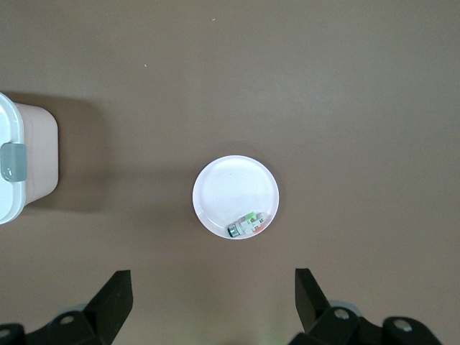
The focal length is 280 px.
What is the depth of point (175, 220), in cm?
63.1
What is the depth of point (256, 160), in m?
0.60
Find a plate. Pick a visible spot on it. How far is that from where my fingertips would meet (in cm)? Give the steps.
Where the fingertips would meet: pixel (213, 274), depth ≈ 16.4 cm
Plate: pixel (235, 190), depth ≈ 61.0 cm
Forward = object depth − fingertip depth = 61.0 − 16.4 = 44.6 cm
Right of the fingertips ≈ 1.9 cm
Down from the fingertips ≈ -2.4 cm
Distance = √(forward² + right² + down²) = √(44.6² + 1.9² + (-2.4)²) = 44.7 cm
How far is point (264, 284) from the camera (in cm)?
64.3
